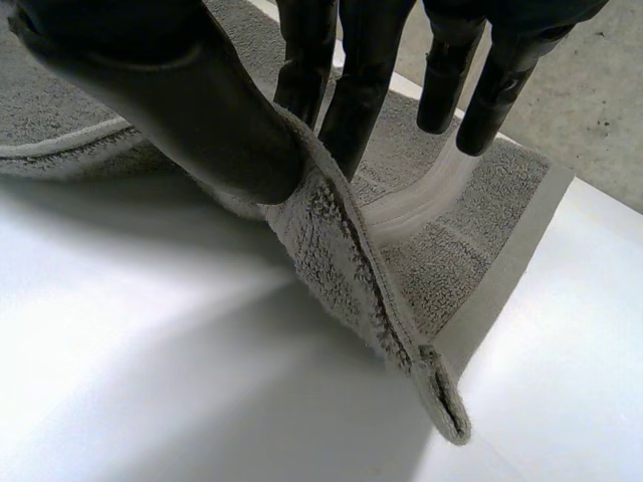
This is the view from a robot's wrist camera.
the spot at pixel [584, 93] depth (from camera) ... 22 in
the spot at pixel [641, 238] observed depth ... 18 in
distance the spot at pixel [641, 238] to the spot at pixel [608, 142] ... 6 in
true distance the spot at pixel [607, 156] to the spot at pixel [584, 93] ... 4 in
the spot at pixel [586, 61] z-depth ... 21 in
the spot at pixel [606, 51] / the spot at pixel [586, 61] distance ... 1 in
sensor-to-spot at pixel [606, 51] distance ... 20 in
